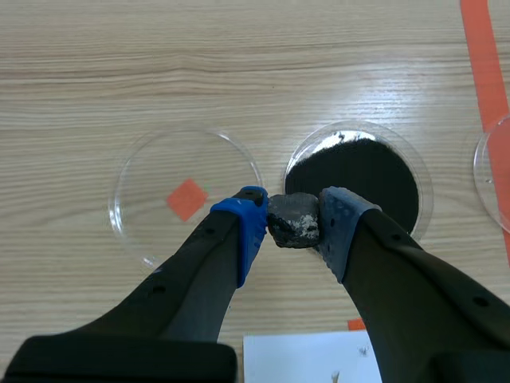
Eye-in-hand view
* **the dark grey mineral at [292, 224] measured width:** 25 millimetres
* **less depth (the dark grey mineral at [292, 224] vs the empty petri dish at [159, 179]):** the dark grey mineral
